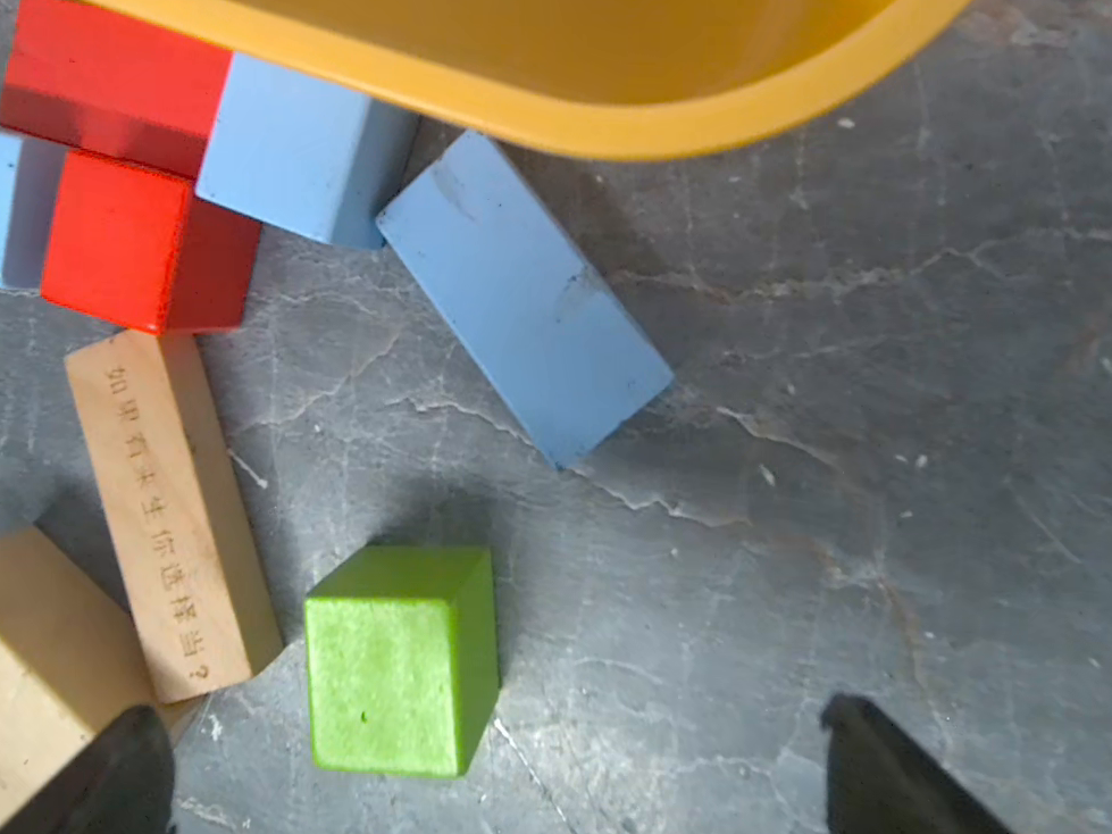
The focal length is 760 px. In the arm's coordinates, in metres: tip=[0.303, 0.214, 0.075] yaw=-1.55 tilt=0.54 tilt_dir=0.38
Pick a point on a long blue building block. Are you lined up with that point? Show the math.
Long blue building block: pixel (303, 163)
Where the gripper would land: (565, 573)
Gap right in the image: about -0.045 m
Gap up in the image: about 0.076 m
Image right, in the arm's axes = (cos(yaw), sin(yaw)) = (cos(-1.55), sin(-1.55)) = (0.021, -1.000)
Image up, in the arm's axes = (-sin(yaw), cos(yaw)) = (1.000, 0.021)
Move = gap right * image right + gap up * image up = -0.045 * (0.021, -1.000) + 0.076 * (1.000, 0.021) = (0.075, 0.047) m
Goal = tip + move = (0.303, 0.214) + (0.075, 0.047) = (0.378, 0.261) m
Distance to move = sqrt(0.075^2 + 0.047^2) = 0.089 m
Lined up (within 0.02 m)? 0.089 >= 0.02, so no
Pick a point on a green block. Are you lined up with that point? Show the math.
Green block: pixel (401, 613)
Where the gripper would land: (565, 573)
Gap right in the image: about -0.027 m
Gap up in the image: about 0.000 m
Image right, in the arm's axes = (cos(yaw), sin(yaw)) = (cos(-1.55), sin(-1.55)) = (0.021, -1.000)
Image up, in the arm's axes = (-sin(yaw), cos(yaw)) = (1.000, 0.021)
Move = gap right * image right + gap up * image up = -0.027 * (0.021, -1.000) + 0.000 * (1.000, 0.021) = (-0.001, 0.027) m
Goal = tip + move = (0.303, 0.214) + (-0.001, 0.027) = (0.302, 0.241) m
Distance to move = sqrt((-0.001)^2 + 0.027^2) = 0.027 m
Lined up (within 0.02 m)? 0.027 >= 0.02, so no
